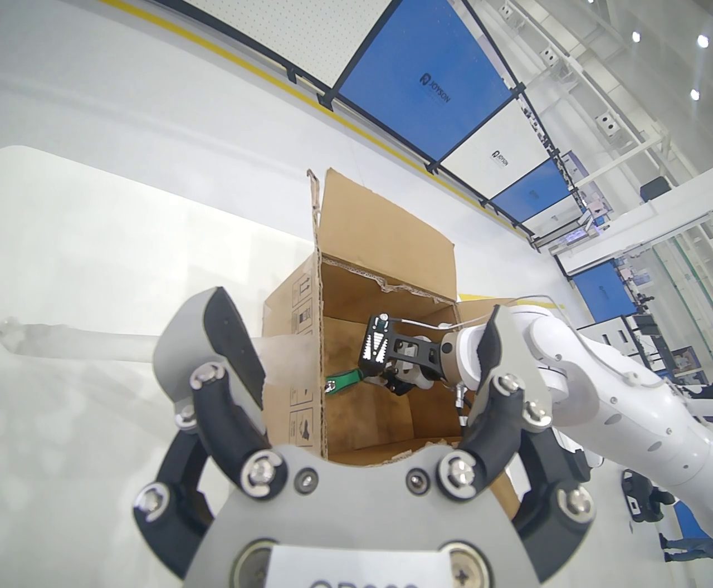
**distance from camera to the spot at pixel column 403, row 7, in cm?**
Its depth is about 163.8 cm.

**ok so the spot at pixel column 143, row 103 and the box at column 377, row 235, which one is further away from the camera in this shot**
the spot at pixel column 143, row 103

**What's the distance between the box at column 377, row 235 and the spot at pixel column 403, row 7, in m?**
It's about 2.217 m.

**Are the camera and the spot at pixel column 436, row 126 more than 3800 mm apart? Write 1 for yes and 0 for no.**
0

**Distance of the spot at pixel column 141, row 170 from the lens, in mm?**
The camera is 994 mm from the spot at pixel column 141, row 170.

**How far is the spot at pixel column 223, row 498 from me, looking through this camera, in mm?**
About 288 mm from the camera.

